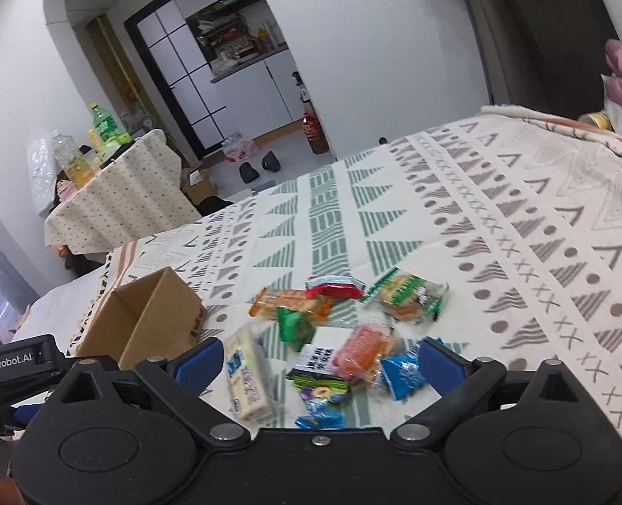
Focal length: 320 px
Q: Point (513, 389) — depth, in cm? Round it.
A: 7 centimeters
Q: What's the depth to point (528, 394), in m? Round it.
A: 0.06 meters
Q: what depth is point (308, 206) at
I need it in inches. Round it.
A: 24 inches
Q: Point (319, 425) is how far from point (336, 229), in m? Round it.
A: 0.31 meters
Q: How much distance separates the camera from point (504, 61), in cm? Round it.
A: 52 centimeters
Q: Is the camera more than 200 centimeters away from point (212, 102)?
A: yes
